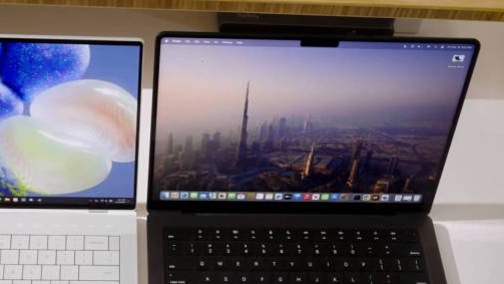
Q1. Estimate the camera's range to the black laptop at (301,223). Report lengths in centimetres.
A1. It's roughly 138.2 cm from the lens.

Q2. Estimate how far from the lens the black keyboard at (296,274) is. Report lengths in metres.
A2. Estimated at 1.337 m.

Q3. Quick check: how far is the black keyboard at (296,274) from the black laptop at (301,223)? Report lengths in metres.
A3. I'd say 0.069 m.

